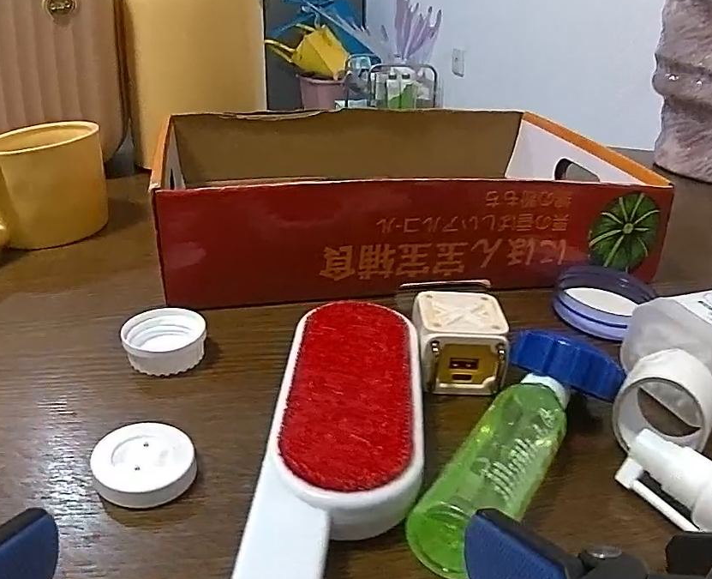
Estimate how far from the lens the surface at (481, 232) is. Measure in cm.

It's about 36.5 cm away.

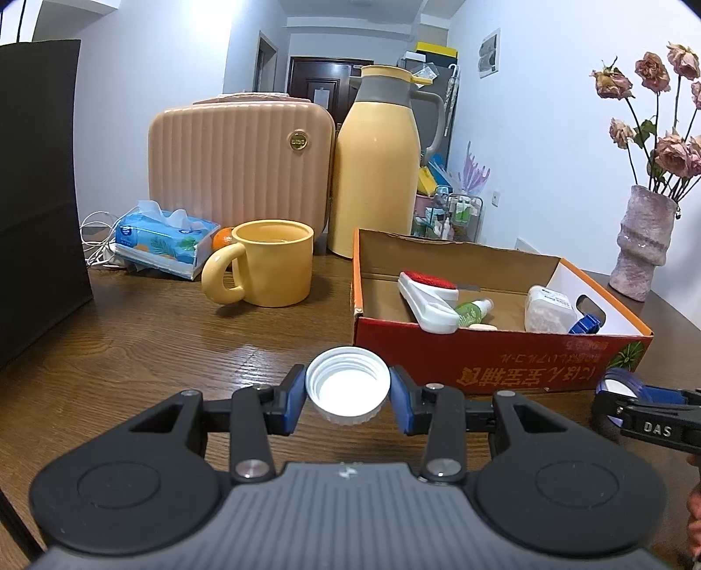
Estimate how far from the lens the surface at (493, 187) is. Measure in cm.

It's about 181.3 cm away.

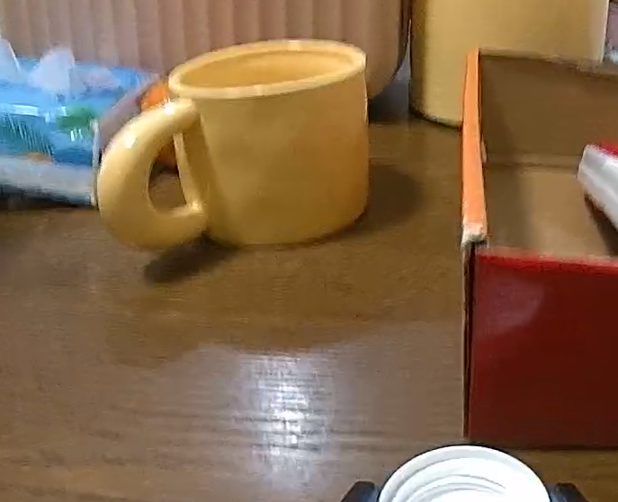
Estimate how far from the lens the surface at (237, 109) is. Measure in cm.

It's about 28.3 cm away.

